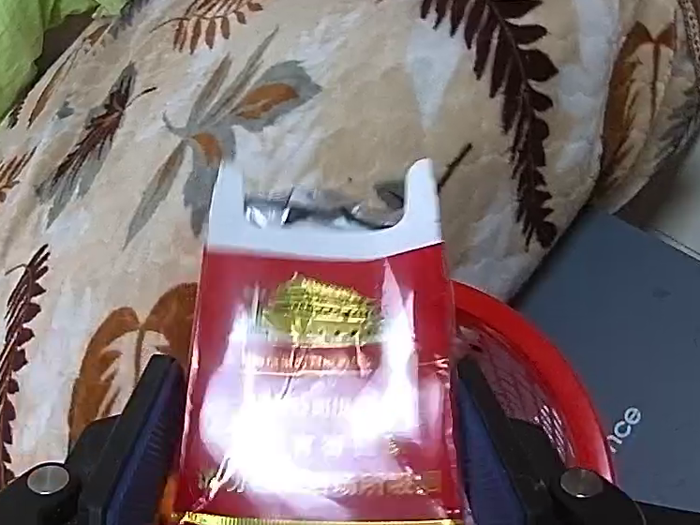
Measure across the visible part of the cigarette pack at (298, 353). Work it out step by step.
Actual size ≈ 5.3 cm
Endpoints: (193, 353), (452, 353)
Size in the image = 452 - 193 = 259 px
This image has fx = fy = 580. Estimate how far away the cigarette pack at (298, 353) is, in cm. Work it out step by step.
Distance = focal length · actual size / size in the image = 580 · 5.3 / 259 = 11.9 cm
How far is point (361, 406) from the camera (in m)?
0.11
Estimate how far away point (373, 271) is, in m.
0.12
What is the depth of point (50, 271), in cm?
40.3
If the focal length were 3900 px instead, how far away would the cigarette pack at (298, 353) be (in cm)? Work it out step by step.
Distance = focal length · actual size / size in the image = 3900 · 5.3 / 259 = 79.8 cm
